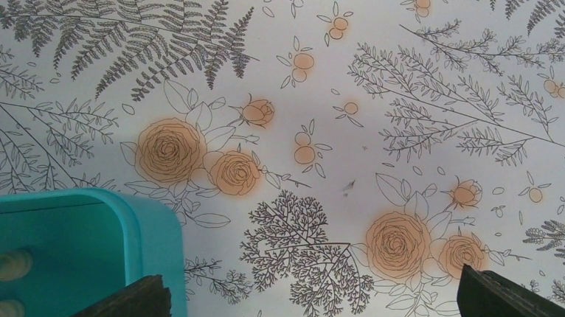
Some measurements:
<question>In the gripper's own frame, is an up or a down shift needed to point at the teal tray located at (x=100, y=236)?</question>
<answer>down</answer>
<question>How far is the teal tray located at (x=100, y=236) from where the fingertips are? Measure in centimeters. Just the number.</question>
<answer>14.4</answer>
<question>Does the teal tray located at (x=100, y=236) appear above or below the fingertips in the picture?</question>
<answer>above</answer>
